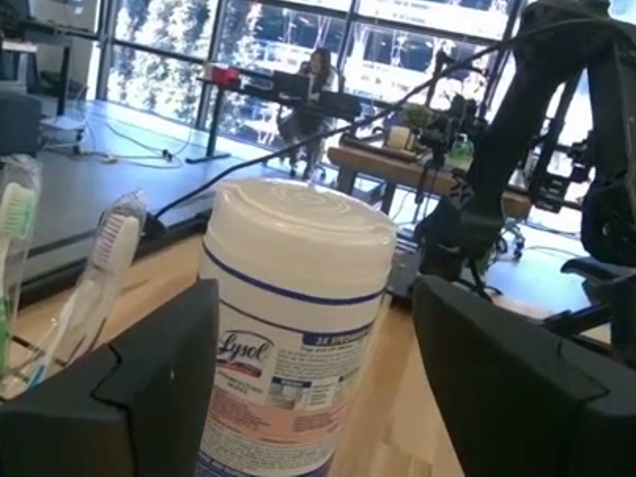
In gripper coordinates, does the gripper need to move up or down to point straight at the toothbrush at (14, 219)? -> down
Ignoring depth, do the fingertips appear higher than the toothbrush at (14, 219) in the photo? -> no
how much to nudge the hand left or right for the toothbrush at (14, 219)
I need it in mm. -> left by 159 mm
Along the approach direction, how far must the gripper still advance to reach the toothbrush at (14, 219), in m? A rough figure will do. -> 0.17 m
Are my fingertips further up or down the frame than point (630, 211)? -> down
